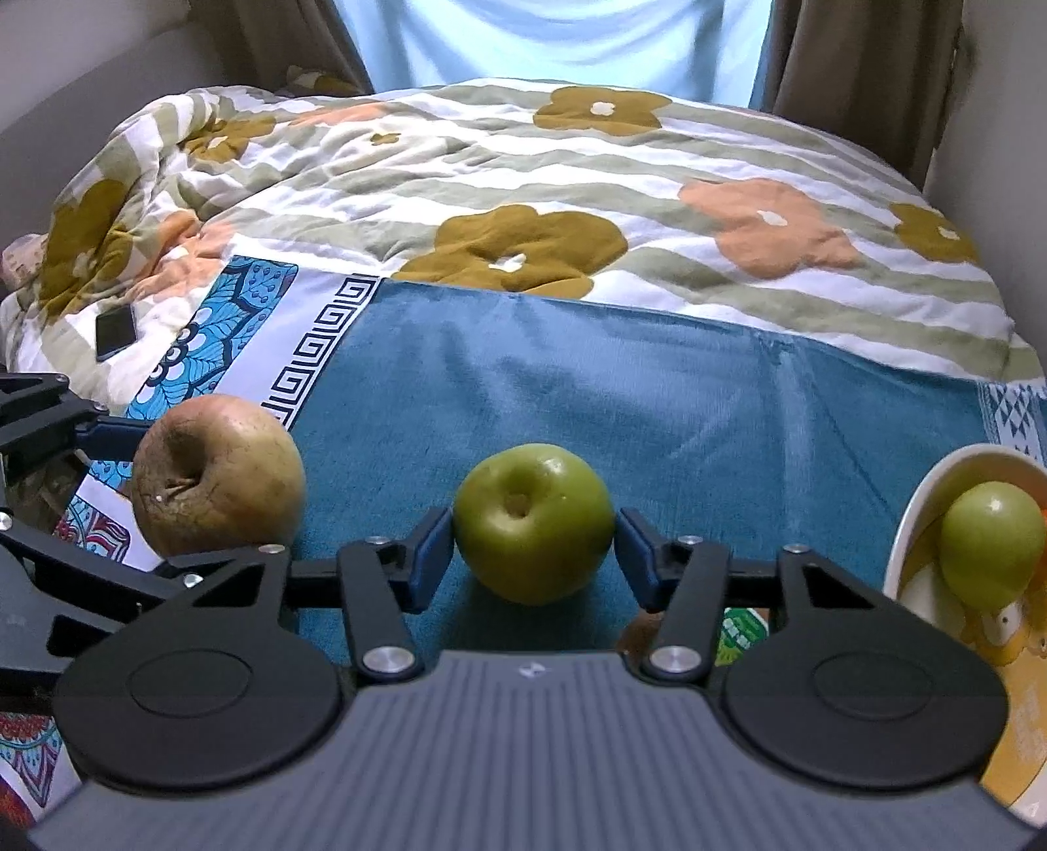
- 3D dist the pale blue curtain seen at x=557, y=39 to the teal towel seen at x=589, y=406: 53.9 inches.
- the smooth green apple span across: 1.8 inches.
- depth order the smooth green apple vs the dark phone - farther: The dark phone.
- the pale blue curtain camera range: 43.5 inches.
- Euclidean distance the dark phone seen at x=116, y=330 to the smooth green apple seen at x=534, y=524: 31.9 inches.
